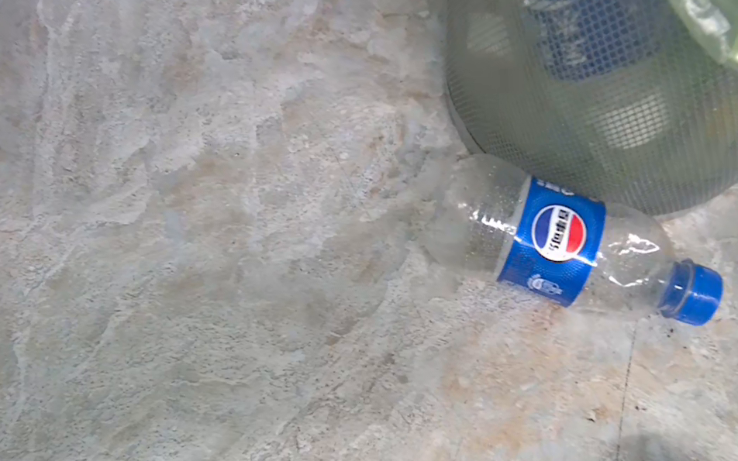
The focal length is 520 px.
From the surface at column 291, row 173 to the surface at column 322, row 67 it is 7.9 cm.
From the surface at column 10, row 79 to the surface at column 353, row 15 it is 23.7 cm.
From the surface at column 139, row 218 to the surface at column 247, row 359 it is 11.1 cm.
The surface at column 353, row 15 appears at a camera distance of 39.1 cm.
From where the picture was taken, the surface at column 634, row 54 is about 19.4 cm away.
